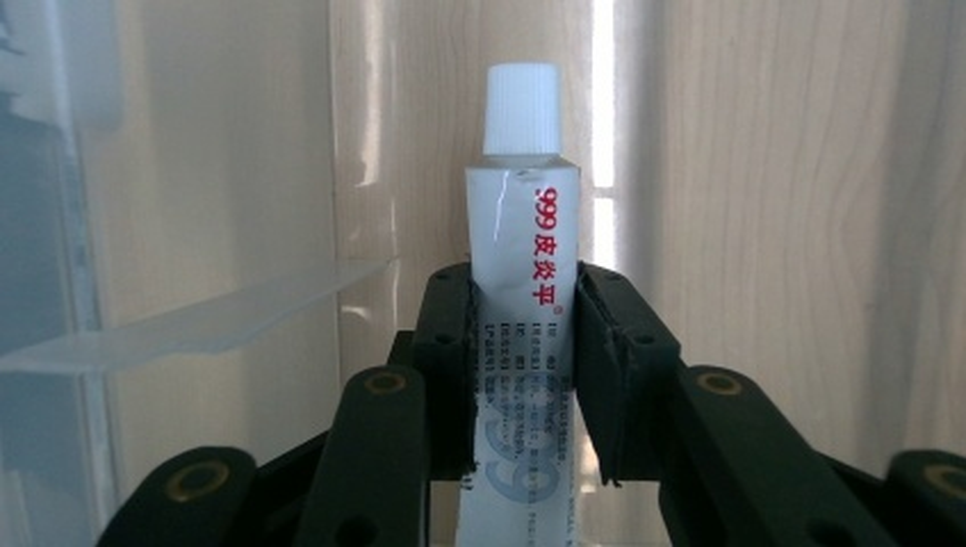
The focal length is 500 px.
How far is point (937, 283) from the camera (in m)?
0.147
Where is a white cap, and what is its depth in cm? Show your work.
Position in the image: (520, 90)
Opposite edges: (521, 64), (521, 153)
Span in pixels = 153 - 64 = 89 px
Actual span ≈ 1.6 cm
Depth = focal length × actual span / span in pixels = 500 × 1.6 / 89 = 9.0 cm
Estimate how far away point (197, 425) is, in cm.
15.8
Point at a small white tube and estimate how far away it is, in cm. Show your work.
Position in the image: (525, 181)
Opposite edges: (480, 305), (573, 306)
Span in pixels = √((573 - 480)² + (306 - 305)²) = 93 px
Actual span ≈ 1.8 cm
Depth = focal length × actual span / span in pixels = 500 × 1.8 / 93 = 9.7 cm
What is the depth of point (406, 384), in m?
0.071
